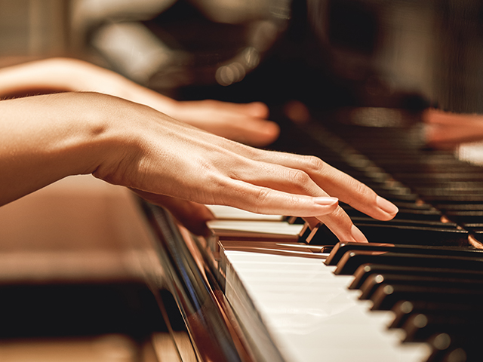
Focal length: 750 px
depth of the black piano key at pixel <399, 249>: 383 mm
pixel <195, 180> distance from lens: 404 mm
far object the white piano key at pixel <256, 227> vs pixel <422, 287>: the white piano key at pixel <256, 227>
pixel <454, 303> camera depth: 331 mm
